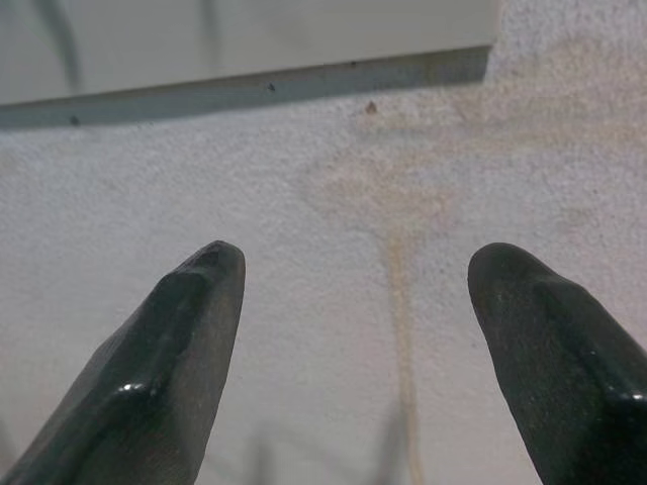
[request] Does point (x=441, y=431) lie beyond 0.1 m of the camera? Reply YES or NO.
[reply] YES.
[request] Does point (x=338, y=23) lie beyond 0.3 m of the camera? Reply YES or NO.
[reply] NO.
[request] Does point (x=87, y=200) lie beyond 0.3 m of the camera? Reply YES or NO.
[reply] NO.
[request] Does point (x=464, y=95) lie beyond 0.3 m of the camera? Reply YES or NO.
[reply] NO.
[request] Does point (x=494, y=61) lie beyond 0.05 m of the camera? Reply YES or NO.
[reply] YES.
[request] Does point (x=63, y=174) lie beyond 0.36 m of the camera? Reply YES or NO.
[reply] NO.
